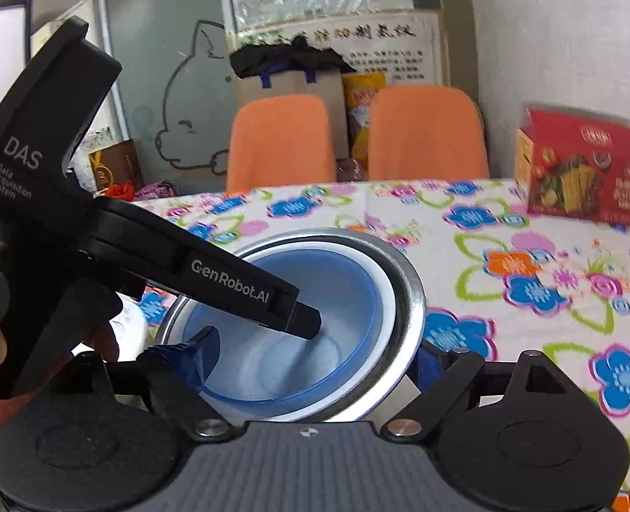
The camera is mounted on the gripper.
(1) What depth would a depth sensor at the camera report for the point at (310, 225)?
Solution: ~46.8 cm
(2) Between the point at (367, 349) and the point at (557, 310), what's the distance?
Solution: ~25.6 cm
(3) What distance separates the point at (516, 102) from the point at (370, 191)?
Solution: ~72.9 cm
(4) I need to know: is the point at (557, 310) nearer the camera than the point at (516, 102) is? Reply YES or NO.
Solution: YES
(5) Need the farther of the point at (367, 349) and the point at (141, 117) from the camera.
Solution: The point at (141, 117)
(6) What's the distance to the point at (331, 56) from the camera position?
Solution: ~109.9 cm
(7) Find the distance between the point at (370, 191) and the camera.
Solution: ~55.0 cm
